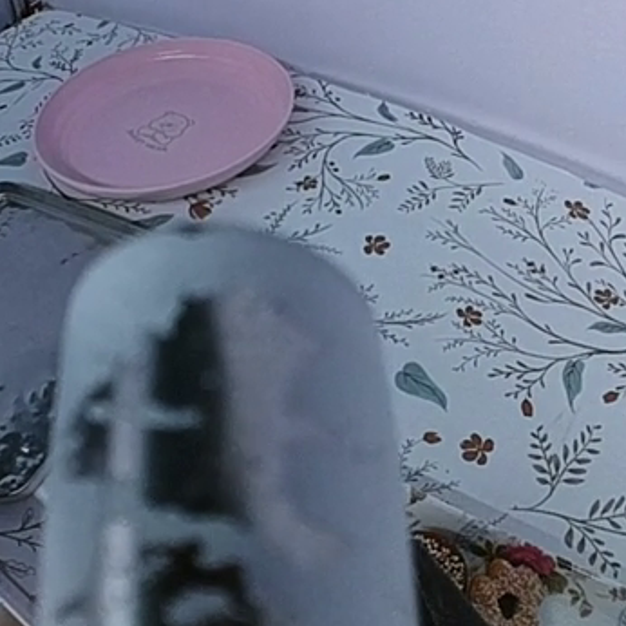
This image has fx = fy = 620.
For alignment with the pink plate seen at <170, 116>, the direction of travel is left.
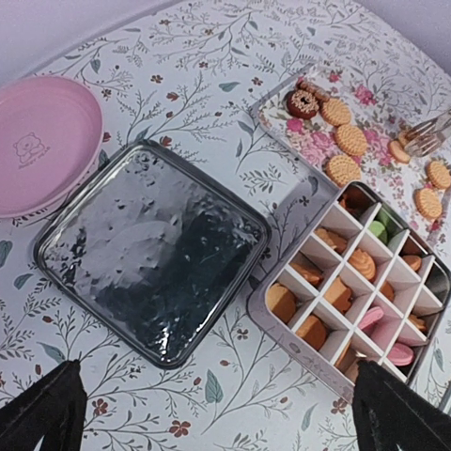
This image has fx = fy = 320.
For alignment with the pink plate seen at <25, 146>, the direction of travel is left.
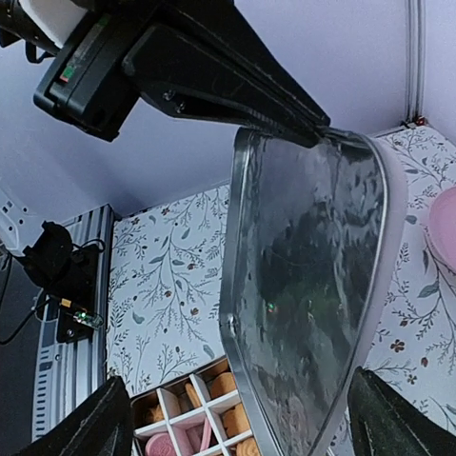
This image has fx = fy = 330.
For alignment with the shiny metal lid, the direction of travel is right.
